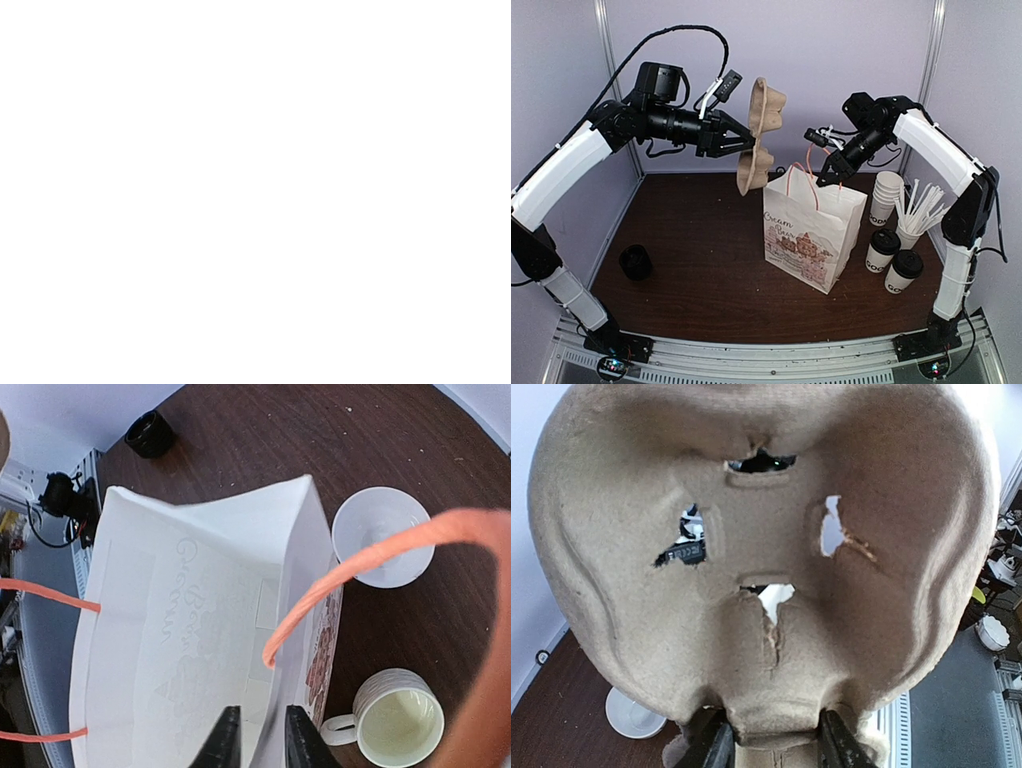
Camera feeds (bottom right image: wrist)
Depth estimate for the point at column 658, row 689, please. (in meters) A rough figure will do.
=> 0.07m
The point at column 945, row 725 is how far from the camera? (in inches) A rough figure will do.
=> 19in
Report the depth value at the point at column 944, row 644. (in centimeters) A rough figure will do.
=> 6cm
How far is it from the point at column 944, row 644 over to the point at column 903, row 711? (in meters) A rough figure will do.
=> 0.59m
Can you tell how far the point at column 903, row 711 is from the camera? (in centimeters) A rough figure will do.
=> 52cm
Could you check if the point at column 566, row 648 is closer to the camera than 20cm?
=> no
